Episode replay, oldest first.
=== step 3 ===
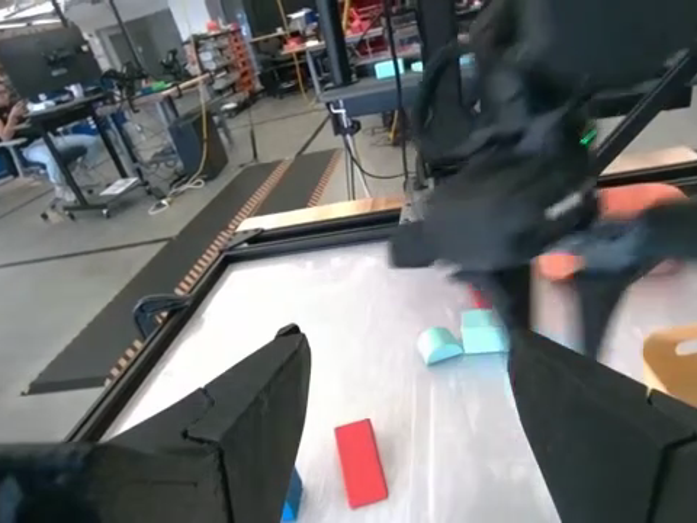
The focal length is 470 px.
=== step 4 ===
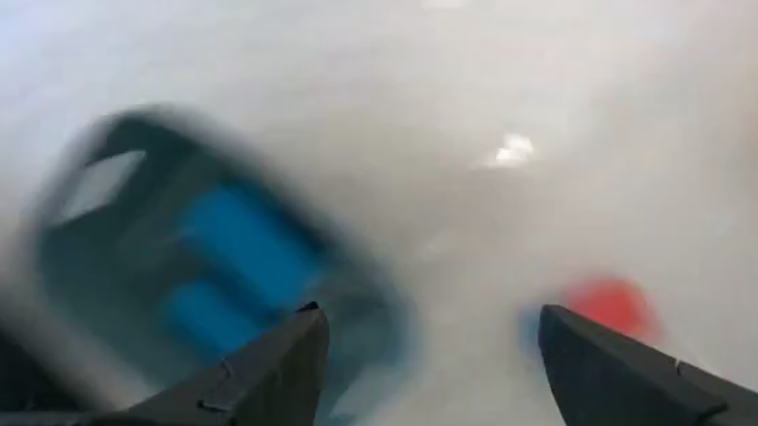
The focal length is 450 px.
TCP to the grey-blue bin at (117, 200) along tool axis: 9.5 centimetres
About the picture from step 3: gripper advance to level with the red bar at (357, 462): 17.7 centimetres
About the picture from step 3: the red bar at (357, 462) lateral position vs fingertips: Left: 1.8 centimetres
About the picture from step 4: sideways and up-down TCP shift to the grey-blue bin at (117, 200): Left: 13.5 centimetres / up: 0.7 centimetres
